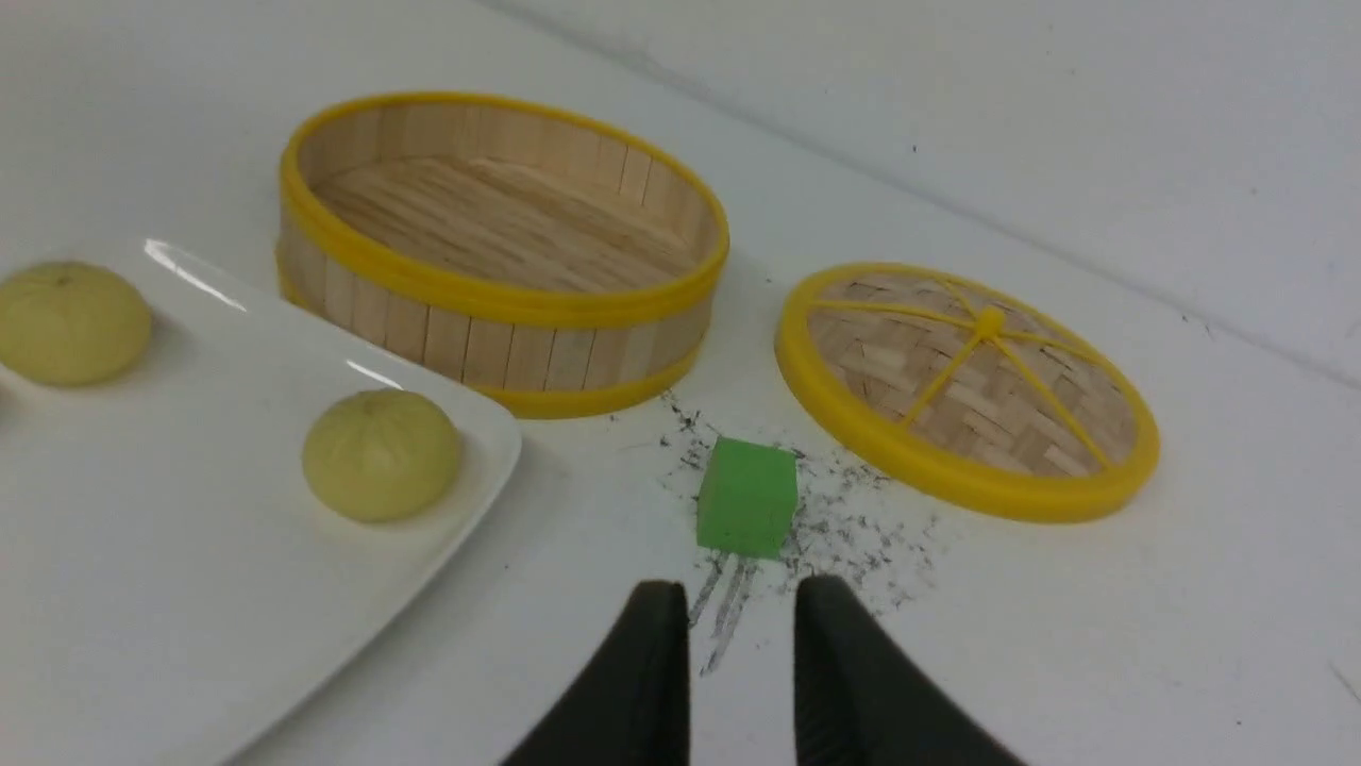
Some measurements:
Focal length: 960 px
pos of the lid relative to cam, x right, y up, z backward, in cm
(13.1, 0.8, -50.2)
